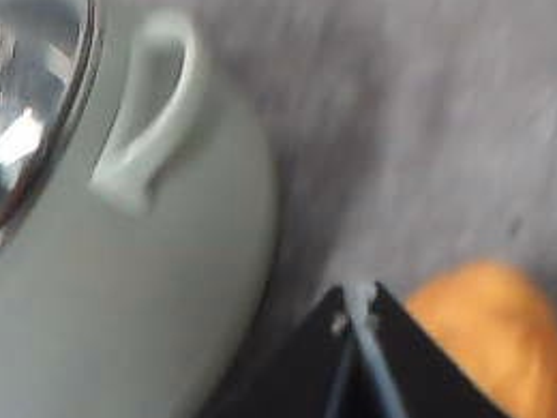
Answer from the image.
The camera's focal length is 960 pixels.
> Please verify whether the lens is less than 13 centimetres from the potato at pixel x=502, y=352.
(A) No
(B) Yes
A
> Please give distance of the pot at pixel x=86, y=258 from the potato at pixel x=502, y=352.
(A) 14.1 centimetres
(B) 26.0 centimetres
A
> Is pixel x=502, y=397 at a shallower depth than the pot at pixel x=86, y=258?
(A) Yes
(B) No
A
